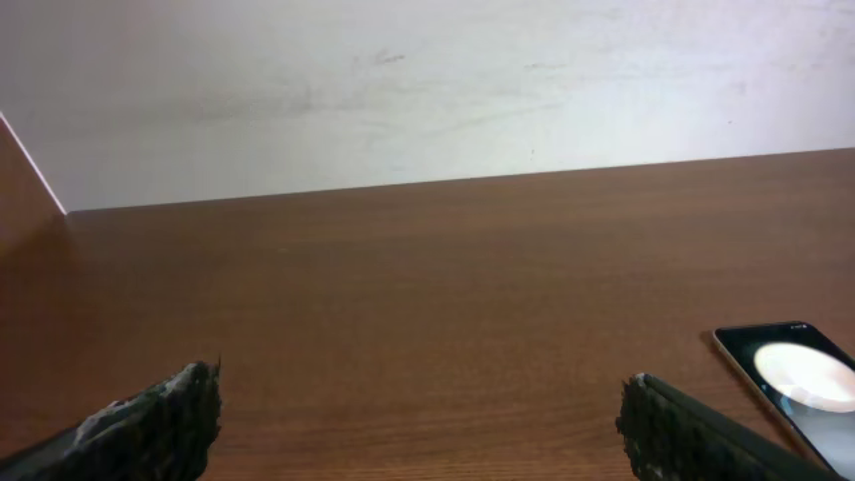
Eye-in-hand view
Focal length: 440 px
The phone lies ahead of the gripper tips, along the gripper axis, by 15 cm.
